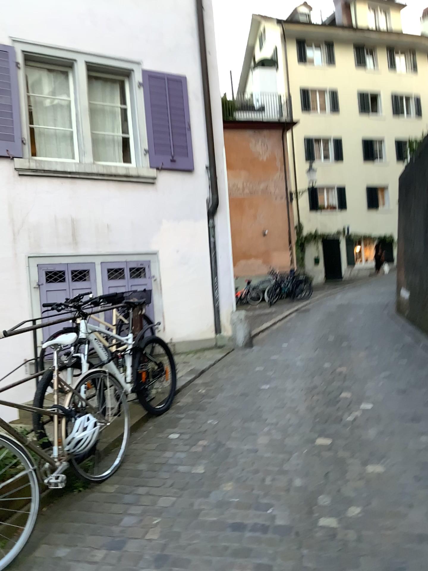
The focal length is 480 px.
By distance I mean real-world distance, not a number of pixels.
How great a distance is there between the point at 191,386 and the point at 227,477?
202 cm

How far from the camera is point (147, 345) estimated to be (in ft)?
13.6

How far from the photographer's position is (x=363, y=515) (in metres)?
2.42

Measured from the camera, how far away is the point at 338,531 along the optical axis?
229 cm

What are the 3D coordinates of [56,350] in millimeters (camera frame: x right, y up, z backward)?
(-973, -438, -2941)

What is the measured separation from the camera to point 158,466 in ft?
10.2

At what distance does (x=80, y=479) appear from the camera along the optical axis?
2.87 metres

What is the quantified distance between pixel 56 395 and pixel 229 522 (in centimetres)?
130

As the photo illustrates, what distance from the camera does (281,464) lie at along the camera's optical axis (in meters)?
3.05

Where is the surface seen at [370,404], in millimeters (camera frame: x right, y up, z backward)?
(1339, -1061, -4055)

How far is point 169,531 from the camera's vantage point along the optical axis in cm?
237

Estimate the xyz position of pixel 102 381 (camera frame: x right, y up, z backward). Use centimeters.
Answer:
(-75, -69, -321)

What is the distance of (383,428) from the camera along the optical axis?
11.6 feet

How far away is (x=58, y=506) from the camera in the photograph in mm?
2627
